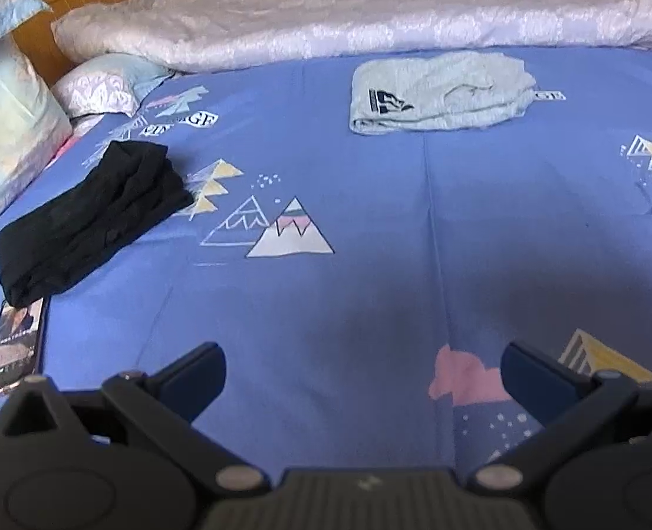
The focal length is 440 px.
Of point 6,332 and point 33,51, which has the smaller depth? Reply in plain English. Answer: Point 6,332 is nearer the lens.
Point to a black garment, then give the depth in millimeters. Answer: 90,220, 451 mm
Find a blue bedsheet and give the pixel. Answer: 417,217
